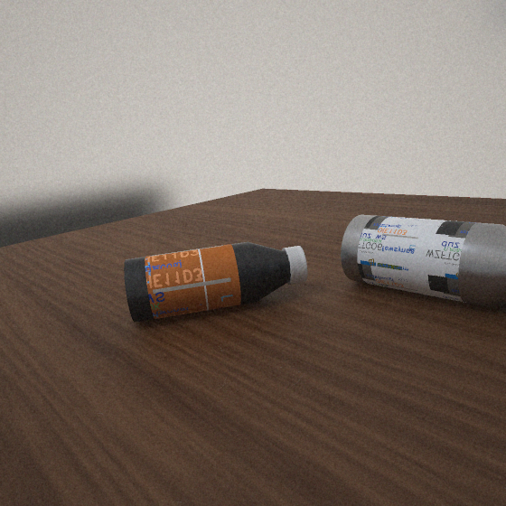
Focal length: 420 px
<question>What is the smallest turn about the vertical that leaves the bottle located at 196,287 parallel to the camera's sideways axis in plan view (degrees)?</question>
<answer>11</answer>
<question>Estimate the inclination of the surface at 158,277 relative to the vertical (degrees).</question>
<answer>33</answer>
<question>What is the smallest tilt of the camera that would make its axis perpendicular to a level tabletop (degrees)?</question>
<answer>74</answer>
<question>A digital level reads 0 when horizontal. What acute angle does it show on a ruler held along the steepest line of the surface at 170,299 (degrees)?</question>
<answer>82</answer>
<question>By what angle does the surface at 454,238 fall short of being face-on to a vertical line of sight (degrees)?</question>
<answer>39</answer>
